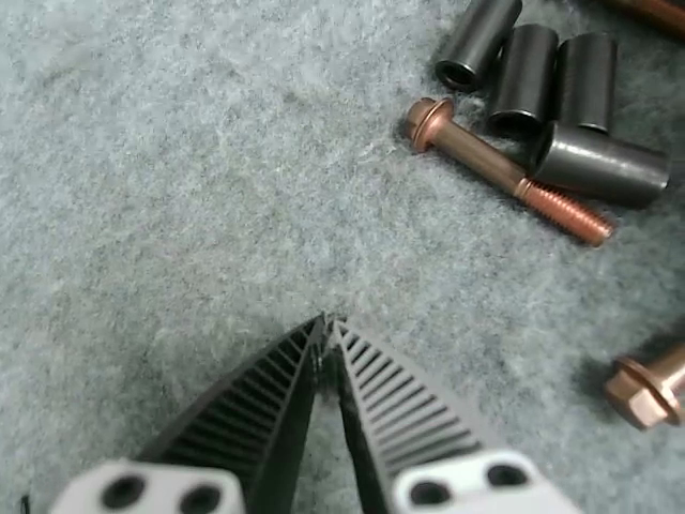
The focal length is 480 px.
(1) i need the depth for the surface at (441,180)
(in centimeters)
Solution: About 16.8cm.
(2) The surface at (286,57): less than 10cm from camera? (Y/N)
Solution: N.
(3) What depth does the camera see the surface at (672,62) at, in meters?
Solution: About 0.155m.
